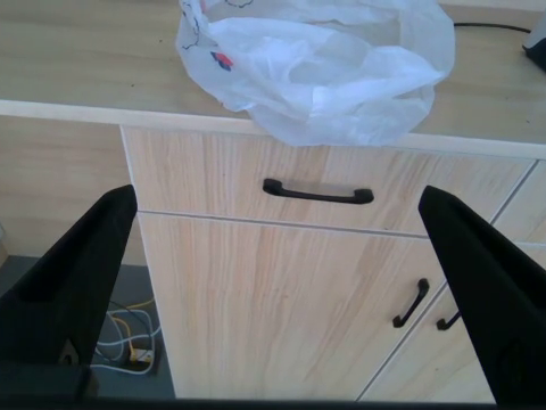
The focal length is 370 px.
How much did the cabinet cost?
Can't tell from the photo.
Check if pixel (142, 316) is closer to camera than pixel (281, 117).
no
So how far away from us is pixel (494, 336) in this picture?
It's 91 mm away.
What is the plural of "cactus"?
The plural of "cactus" is "cacti" or "cactuses".
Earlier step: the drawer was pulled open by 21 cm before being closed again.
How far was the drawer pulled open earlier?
The drawer was pulled open by 21 cm.
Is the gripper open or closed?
It is open.
Please identify which of the shopping bag near (328, 63) and pixel (274, 358) is nearest the camera.
Looks like the shopping bag near (328, 63).
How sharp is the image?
The image is a little soft and grainy, but the main objects are still clear.
